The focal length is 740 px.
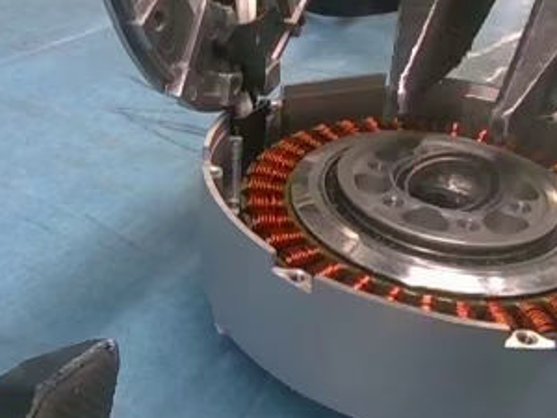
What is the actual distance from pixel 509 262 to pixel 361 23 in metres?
0.192

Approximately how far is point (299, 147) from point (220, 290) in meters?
0.043

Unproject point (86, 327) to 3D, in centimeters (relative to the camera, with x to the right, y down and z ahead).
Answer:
(-3.7, 2.3, 14.0)

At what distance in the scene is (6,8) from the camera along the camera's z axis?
28.0 centimetres

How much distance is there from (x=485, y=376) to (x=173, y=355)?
2.32 inches

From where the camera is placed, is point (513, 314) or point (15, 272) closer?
point (513, 314)

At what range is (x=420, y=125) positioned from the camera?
0.175 m

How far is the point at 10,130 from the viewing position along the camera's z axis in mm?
202

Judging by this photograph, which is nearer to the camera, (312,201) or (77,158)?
(312,201)

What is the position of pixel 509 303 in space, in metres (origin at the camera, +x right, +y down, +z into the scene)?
(0.037, 0.015, 0.119)

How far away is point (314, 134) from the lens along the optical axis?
0.163 metres

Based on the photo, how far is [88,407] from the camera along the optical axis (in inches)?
3.54

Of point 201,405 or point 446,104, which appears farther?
point 446,104

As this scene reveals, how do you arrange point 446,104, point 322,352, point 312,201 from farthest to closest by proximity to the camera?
point 446,104 → point 312,201 → point 322,352

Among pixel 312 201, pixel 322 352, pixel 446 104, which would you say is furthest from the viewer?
pixel 446 104

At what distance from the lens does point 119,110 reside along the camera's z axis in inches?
8.56

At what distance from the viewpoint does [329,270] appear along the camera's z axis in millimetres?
122

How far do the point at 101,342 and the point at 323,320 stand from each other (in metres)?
0.032

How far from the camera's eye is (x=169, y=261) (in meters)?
0.161

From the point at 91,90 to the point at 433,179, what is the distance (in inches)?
4.85

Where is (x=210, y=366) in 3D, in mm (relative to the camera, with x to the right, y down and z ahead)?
(-13, 29, 135)

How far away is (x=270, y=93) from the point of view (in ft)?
0.538
